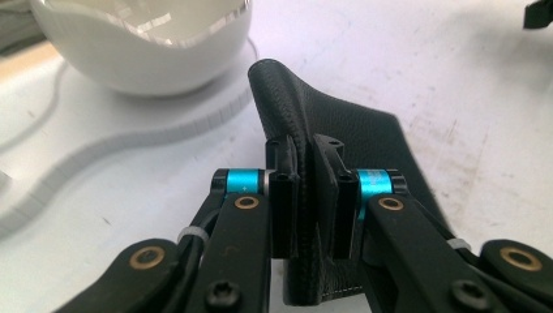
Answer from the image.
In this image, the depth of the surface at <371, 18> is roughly 33 cm.
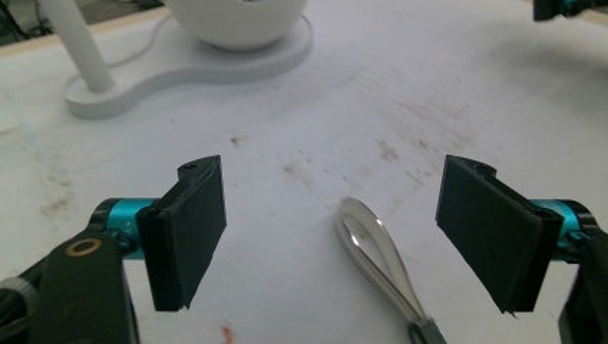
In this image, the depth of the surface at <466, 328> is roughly 15 cm.
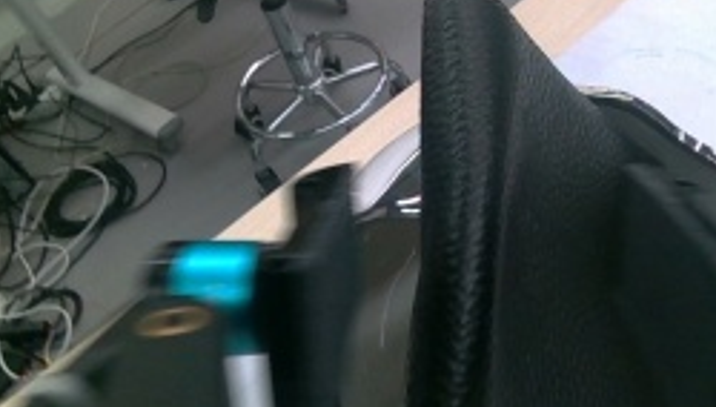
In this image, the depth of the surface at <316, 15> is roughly 172 cm.
